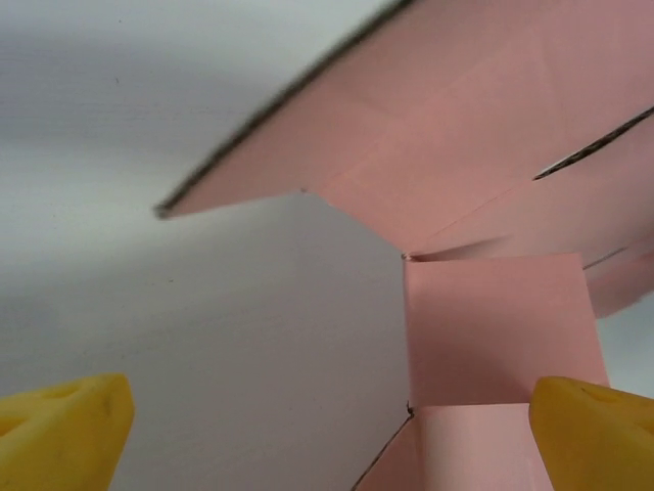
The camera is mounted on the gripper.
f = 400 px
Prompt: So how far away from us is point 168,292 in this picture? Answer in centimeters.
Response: Roughly 14.8 centimeters.

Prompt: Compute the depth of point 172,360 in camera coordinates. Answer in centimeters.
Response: Roughly 14.0 centimeters.

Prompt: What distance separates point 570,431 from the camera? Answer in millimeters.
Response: Roughly 79 millimeters.

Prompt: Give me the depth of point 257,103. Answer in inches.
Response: Roughly 8.4 inches.

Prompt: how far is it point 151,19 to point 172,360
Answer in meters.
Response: Roughly 0.166 meters.

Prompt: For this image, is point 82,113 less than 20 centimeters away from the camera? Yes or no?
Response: Yes.

